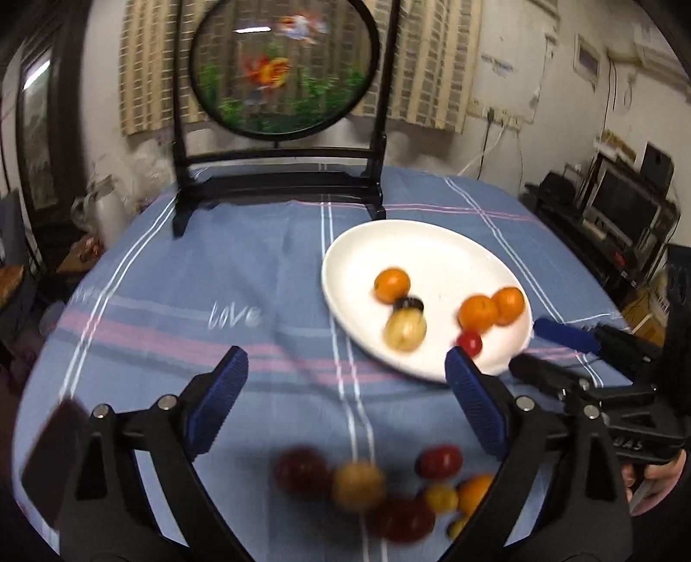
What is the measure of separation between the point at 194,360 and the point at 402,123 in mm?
1090

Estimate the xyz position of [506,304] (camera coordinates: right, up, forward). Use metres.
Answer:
(0.178, -0.034, 0.253)

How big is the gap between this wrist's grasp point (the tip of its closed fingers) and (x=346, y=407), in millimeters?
97

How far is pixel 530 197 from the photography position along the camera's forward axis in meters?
1.13

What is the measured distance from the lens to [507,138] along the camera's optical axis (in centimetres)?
97.9

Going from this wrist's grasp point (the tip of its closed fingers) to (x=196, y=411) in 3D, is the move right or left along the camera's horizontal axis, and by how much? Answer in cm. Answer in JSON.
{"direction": "left", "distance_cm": 4.6}

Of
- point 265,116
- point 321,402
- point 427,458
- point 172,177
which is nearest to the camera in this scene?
point 427,458

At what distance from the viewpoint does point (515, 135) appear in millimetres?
969

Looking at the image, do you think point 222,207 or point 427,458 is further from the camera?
point 222,207

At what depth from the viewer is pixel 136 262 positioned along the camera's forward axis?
0.29m

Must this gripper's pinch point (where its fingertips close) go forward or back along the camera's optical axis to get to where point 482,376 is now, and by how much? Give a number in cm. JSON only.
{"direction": "back", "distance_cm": 4.6}

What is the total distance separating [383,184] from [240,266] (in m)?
0.36

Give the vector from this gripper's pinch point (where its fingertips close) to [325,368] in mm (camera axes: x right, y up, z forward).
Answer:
(-17, -49, 95)

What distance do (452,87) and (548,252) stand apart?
29.40 inches

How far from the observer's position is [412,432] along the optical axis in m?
0.19

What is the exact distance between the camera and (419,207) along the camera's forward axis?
0.47 metres

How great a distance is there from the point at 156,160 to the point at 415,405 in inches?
51.49

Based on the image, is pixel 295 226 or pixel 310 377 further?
pixel 295 226

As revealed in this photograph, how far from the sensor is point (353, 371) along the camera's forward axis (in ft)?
0.74

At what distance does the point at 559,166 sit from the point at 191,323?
173.1 centimetres

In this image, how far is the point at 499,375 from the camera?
0.735ft

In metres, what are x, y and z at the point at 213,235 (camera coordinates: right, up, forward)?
(-0.200, 0.059, 0.363)

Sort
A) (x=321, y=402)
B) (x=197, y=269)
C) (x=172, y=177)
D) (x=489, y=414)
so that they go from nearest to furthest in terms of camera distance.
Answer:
(x=489, y=414) → (x=321, y=402) → (x=197, y=269) → (x=172, y=177)

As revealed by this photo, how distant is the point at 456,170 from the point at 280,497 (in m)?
1.28

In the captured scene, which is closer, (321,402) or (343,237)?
(321,402)

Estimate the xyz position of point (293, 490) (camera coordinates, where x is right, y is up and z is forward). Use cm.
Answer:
(-3.4, -13.8, 12.6)

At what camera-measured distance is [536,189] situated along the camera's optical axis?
100.2cm
